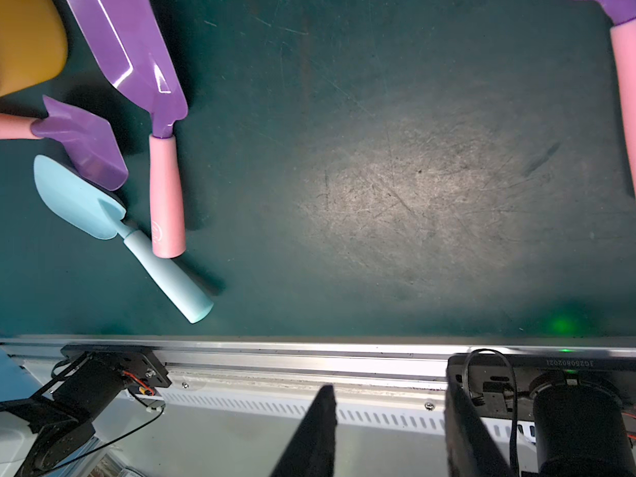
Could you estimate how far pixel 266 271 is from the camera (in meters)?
0.342

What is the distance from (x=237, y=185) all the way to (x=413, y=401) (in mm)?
260

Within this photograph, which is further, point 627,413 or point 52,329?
point 52,329

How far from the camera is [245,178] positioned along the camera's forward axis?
29.1cm

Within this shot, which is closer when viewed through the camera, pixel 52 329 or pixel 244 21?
pixel 244 21

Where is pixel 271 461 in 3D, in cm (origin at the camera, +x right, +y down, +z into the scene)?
(-6.5, 32.1, 58.1)

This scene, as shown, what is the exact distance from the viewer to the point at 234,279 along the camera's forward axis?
370 millimetres

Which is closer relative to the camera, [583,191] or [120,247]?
[583,191]

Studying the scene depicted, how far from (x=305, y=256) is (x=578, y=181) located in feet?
0.702

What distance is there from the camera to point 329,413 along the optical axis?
0.087m

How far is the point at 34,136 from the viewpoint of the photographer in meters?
0.354

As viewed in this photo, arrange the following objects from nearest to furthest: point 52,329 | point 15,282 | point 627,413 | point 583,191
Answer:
point 583,191
point 627,413
point 15,282
point 52,329

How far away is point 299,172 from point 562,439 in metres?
0.261

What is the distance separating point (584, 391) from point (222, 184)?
1.089 ft

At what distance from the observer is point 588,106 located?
0.160 m

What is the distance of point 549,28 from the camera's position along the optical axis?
0.151m

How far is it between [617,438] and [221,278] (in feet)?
1.178

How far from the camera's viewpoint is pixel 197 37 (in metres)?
0.243

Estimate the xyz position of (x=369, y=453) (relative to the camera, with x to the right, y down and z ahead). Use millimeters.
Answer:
(68, 250, 446)

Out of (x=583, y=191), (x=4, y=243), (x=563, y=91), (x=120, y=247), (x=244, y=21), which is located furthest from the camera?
(x=4, y=243)

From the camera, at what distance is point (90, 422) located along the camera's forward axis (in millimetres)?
531

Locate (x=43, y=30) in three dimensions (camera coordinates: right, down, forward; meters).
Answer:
(-0.185, -0.134, 0.269)

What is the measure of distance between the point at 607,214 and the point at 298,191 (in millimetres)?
212
